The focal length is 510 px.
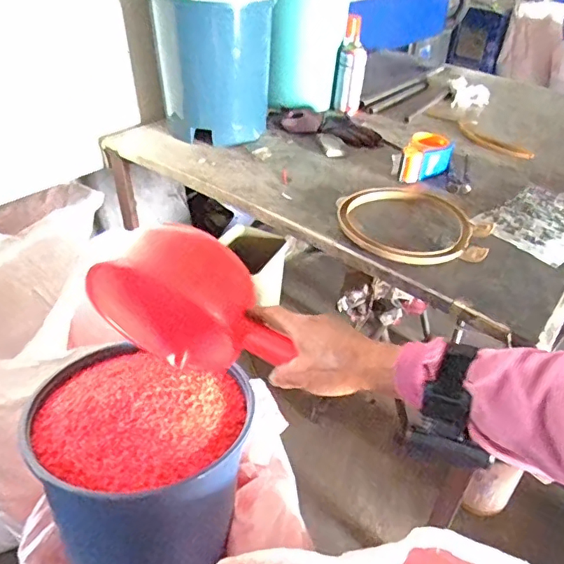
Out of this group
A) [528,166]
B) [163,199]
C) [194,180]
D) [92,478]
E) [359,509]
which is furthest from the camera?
[163,199]

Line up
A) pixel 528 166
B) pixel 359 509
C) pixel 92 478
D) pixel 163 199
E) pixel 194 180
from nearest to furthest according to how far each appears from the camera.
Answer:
pixel 92 478, pixel 194 180, pixel 528 166, pixel 359 509, pixel 163 199

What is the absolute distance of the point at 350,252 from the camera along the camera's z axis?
824 mm

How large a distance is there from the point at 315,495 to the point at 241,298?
0.97 m

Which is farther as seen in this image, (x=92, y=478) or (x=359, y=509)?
(x=359, y=509)

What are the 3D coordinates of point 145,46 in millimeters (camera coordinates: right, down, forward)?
(-279, -486, 1073)

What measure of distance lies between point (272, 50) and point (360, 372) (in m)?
0.96

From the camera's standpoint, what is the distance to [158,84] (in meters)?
1.12

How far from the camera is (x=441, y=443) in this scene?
41.7cm

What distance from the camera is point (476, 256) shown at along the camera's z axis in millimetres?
806

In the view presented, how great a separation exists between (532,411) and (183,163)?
84.8cm

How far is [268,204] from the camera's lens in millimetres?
922

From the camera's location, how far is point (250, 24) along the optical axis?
105.1 centimetres

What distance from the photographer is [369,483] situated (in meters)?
1.34

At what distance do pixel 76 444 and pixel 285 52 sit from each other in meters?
0.97

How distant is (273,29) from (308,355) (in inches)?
36.63

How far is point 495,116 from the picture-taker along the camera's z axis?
53.27 inches

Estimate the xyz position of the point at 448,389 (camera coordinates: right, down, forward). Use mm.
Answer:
(129, 83, 390)

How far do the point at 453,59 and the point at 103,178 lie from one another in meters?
2.04

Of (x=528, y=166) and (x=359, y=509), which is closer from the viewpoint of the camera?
(x=528, y=166)

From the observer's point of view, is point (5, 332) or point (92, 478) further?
point (5, 332)

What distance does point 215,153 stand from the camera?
1075mm

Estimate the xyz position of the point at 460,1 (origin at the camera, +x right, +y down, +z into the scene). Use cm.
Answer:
(88.7, -140.1, 244.1)
